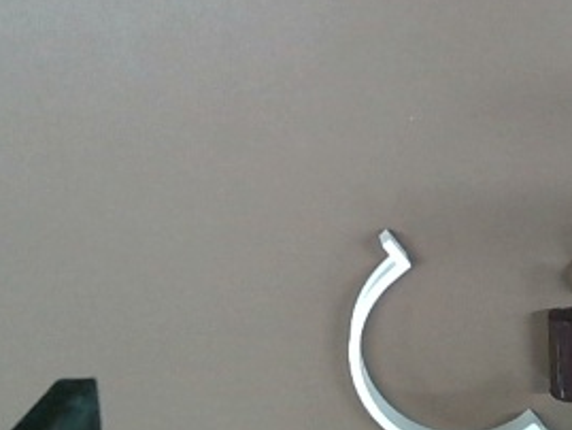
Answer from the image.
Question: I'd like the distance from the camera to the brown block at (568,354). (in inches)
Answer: Roughly 22.9 in.

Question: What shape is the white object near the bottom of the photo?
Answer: It is a curved, open ring, like a letter C.

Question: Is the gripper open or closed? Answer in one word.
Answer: Open

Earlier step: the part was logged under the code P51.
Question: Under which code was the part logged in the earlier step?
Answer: The part was logged under the code P51.

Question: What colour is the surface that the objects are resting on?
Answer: The surface is a greyish brown.

